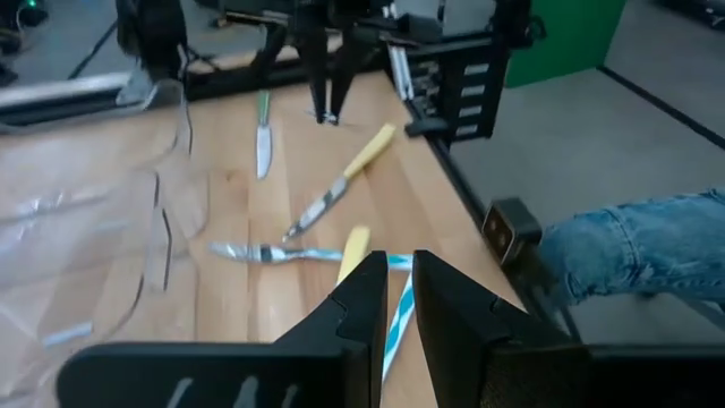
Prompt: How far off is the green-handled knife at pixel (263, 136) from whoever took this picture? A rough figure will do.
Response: 522 mm

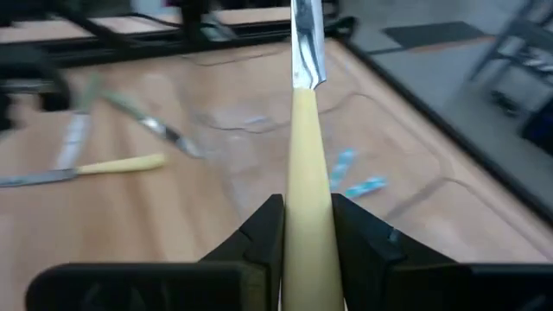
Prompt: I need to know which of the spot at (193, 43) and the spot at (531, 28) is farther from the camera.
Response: the spot at (531, 28)

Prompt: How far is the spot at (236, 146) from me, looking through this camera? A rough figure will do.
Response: 443 mm

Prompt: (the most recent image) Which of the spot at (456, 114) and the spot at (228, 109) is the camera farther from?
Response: the spot at (456, 114)

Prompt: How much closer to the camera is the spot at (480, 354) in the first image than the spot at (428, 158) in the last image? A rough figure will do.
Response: 440 mm

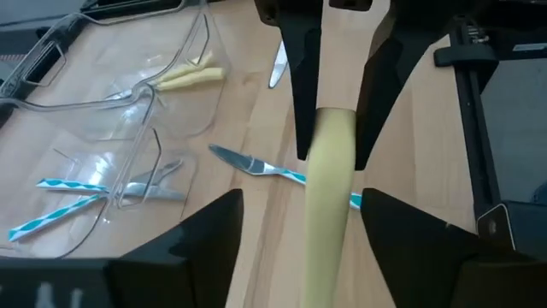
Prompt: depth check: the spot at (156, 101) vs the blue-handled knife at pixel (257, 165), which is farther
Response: the blue-handled knife at pixel (257, 165)

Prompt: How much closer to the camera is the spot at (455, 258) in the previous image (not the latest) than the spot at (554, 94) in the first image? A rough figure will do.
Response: 1656 mm

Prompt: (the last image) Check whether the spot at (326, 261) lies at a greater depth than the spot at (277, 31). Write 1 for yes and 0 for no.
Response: 0

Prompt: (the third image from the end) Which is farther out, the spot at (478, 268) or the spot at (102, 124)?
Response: the spot at (102, 124)

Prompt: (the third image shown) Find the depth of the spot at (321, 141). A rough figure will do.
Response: 114 mm

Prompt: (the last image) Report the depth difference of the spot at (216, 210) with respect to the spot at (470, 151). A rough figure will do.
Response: -174 mm

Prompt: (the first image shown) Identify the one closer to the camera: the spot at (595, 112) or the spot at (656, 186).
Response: the spot at (656, 186)

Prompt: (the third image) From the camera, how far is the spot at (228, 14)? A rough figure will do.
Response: 508 mm

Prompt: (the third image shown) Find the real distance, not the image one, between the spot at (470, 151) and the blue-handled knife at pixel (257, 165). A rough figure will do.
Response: 209 mm

